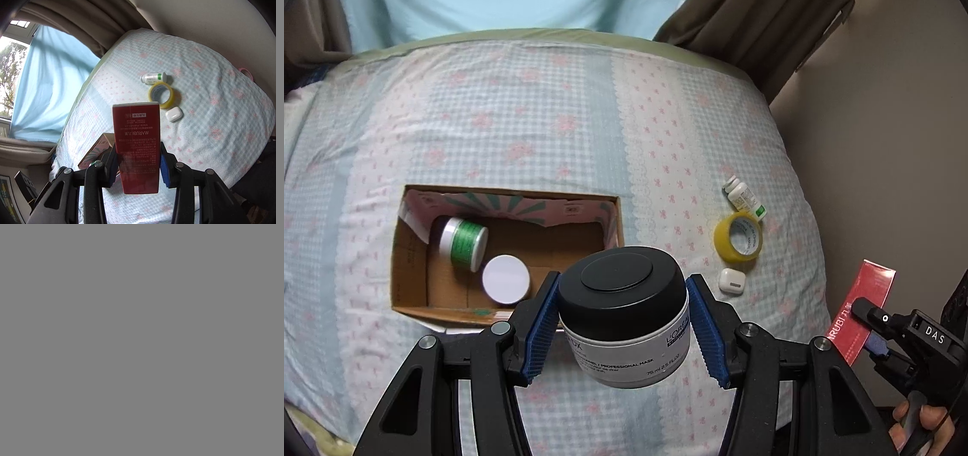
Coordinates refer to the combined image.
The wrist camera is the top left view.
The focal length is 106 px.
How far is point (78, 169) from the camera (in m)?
0.65
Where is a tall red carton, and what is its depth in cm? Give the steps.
Position in the image: (137, 138)
Edges: (115, 150), (160, 147)
Span in pixels = sqrt((160 - 115)^2 + (150 - 147)^2) = 45 px
True span ≈ 4.2 cm
Depth = focal length * true span / span in pixels = 106 * 4.2 / 45 = 9.9 cm
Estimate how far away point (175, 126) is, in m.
0.38
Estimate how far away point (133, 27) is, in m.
0.61
